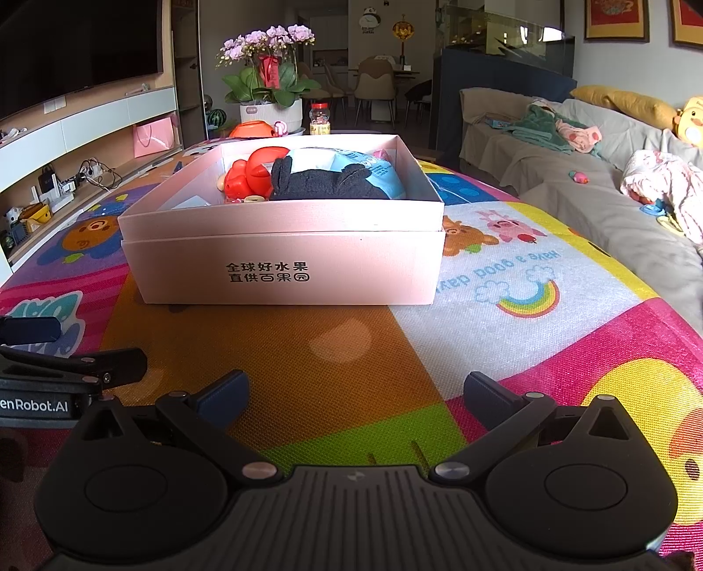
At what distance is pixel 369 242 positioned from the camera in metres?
0.162

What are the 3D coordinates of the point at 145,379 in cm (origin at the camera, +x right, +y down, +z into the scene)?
(-11.6, 4.6, 15.0)

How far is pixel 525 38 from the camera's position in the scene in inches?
62.44

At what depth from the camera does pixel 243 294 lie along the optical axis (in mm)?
189

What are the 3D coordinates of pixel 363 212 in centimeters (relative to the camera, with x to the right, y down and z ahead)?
(0.3, -4.0, 15.3)

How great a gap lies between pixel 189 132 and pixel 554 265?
2.905 meters

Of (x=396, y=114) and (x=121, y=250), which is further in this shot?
(x=396, y=114)

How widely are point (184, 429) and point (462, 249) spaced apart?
9.24 inches

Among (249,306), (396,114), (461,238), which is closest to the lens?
(249,306)

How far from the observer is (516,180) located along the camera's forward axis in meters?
1.017

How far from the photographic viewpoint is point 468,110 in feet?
5.251

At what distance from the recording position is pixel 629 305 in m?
0.183

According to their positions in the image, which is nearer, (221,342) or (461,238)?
(221,342)

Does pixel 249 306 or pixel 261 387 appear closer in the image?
pixel 261 387

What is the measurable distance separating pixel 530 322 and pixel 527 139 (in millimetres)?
1305

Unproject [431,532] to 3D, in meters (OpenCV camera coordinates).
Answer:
(0.011, 0.036, 0.040)

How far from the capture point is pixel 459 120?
5.884 feet

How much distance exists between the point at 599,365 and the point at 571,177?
94.0 cm

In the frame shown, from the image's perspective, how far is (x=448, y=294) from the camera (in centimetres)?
20.8

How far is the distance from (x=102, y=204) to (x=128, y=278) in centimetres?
22.7

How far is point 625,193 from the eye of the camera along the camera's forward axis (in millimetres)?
741

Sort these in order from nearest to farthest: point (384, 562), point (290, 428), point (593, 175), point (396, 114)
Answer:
point (384, 562) < point (290, 428) < point (593, 175) < point (396, 114)

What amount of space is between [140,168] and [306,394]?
228.5 cm
